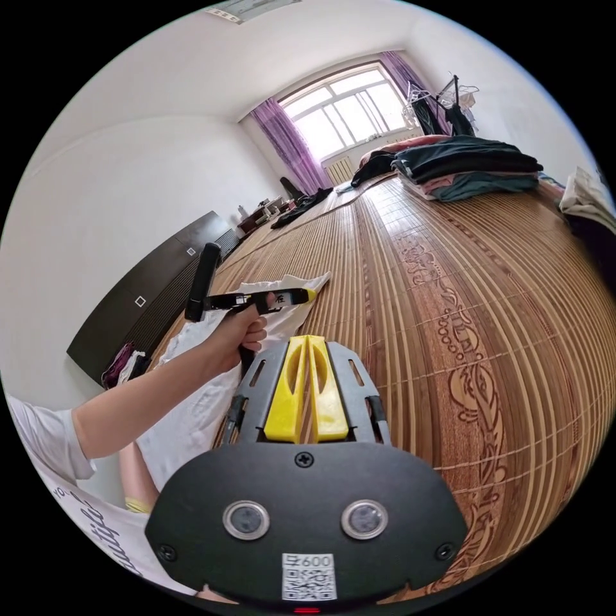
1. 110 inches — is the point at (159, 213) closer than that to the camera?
Yes.
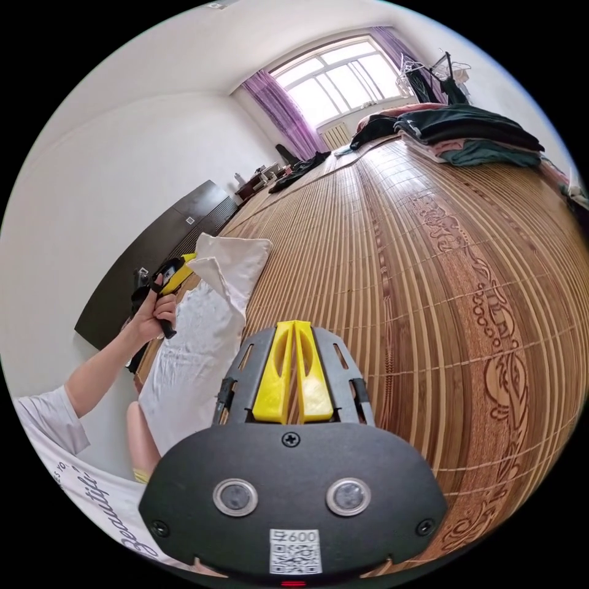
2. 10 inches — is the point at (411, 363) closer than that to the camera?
Yes.
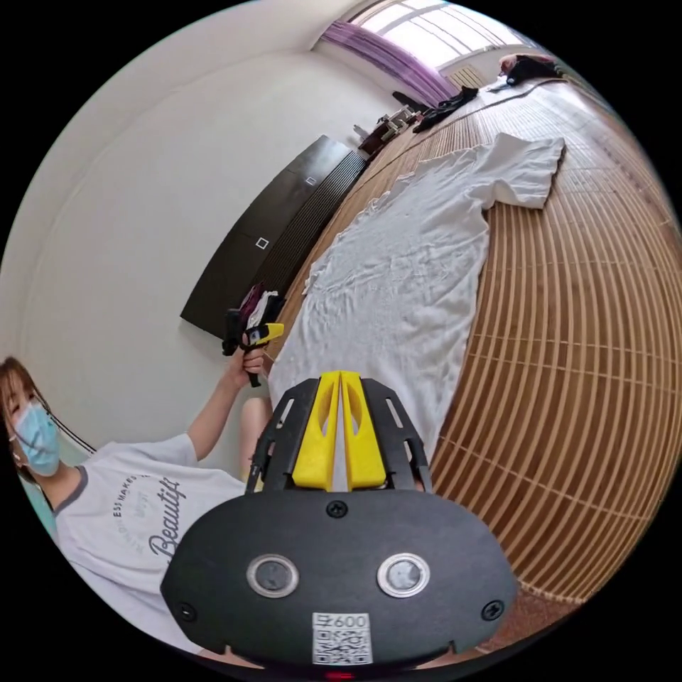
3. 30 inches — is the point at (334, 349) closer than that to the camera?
Yes.
